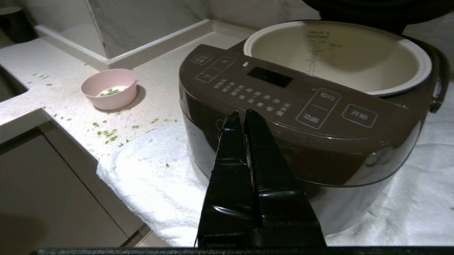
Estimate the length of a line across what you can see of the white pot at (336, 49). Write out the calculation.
Real size ≈ 22.8 cm
Edge pixels: (266, 27), (425, 78)
Size in pixels = sqrt((425 - 266)^2 + (78 - 27)^2) = 167 px
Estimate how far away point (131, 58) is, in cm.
62.4
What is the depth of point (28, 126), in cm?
51.9
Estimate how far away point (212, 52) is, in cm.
25.2
